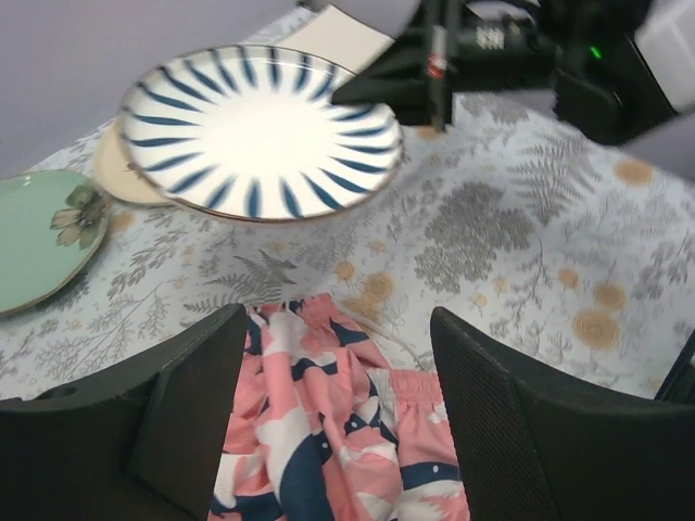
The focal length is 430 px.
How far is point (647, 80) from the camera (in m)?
0.252
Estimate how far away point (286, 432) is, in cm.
25.8
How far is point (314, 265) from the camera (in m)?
0.443
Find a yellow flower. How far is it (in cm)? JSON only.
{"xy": [597, 330], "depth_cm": 38.7}
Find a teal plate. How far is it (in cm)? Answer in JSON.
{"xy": [54, 214], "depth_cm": 49.5}
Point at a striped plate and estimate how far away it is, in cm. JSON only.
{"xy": [235, 129], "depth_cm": 32.0}
